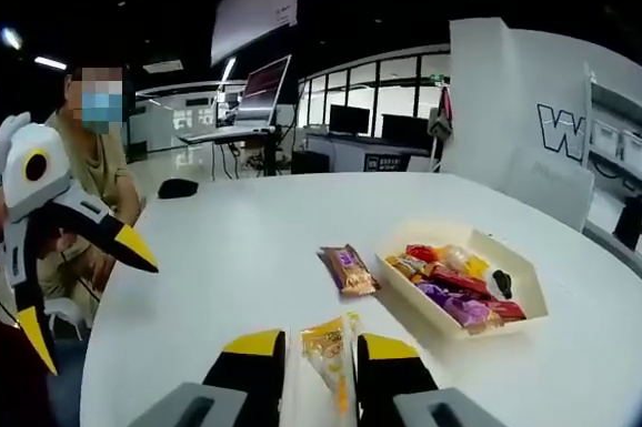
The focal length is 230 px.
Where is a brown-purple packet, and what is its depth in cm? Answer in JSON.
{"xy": [354, 280], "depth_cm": 21.8}
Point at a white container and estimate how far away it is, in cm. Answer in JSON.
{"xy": [431, 233], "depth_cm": 29.6}
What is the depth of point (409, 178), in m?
0.753
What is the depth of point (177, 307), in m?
0.177
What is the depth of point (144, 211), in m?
0.367
